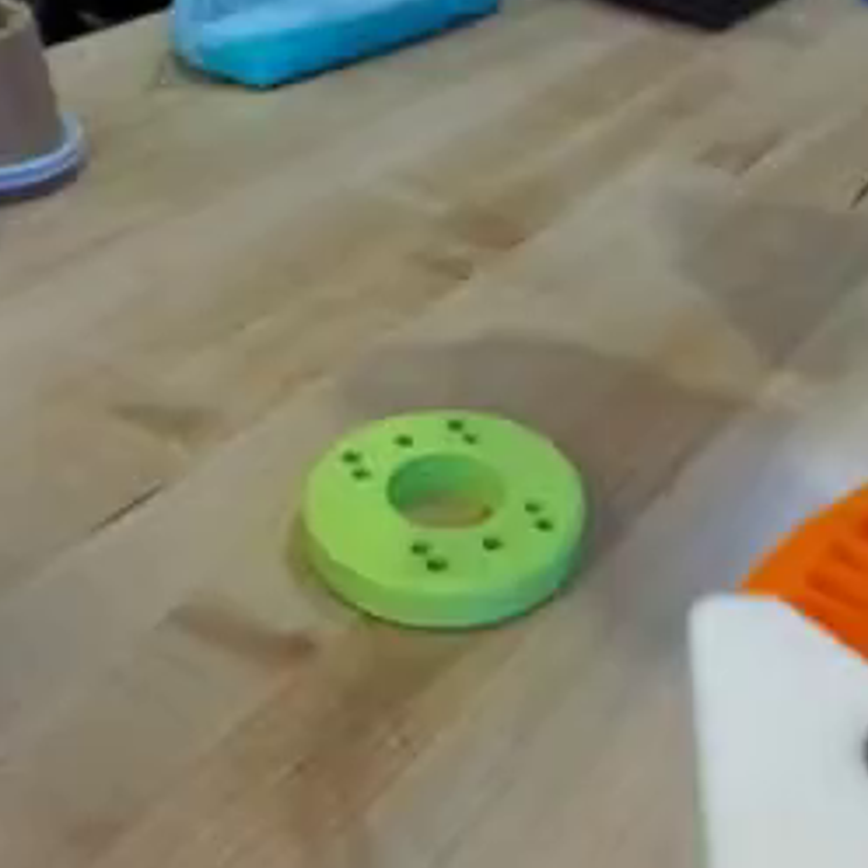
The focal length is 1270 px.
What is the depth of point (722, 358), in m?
0.516
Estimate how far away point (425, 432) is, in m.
0.425
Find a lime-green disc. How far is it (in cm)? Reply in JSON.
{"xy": [446, 488], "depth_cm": 42.4}
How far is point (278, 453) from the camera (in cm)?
44.1
